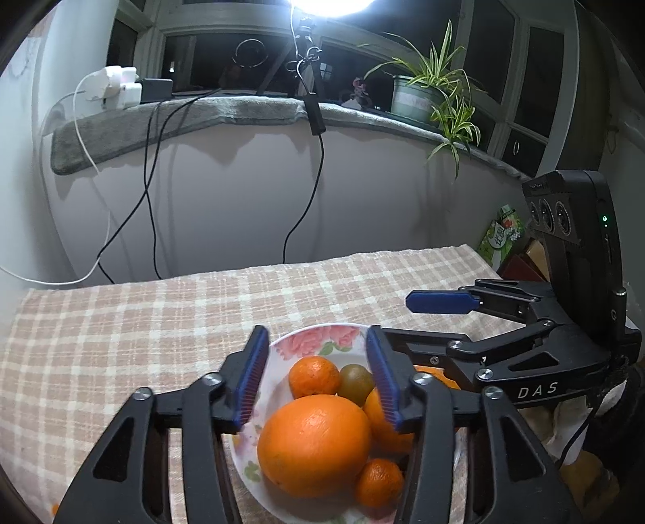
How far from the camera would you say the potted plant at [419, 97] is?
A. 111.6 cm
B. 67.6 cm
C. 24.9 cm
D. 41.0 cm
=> D. 41.0 cm
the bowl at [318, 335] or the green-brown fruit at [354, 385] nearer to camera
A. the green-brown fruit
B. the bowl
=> A. the green-brown fruit
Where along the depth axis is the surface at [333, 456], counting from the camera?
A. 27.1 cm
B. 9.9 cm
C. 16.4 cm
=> B. 9.9 cm
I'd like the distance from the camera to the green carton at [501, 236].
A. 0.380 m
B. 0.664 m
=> B. 0.664 m
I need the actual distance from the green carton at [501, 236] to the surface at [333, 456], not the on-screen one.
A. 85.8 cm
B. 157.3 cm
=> A. 85.8 cm
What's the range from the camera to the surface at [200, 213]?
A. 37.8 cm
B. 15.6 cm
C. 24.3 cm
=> A. 37.8 cm
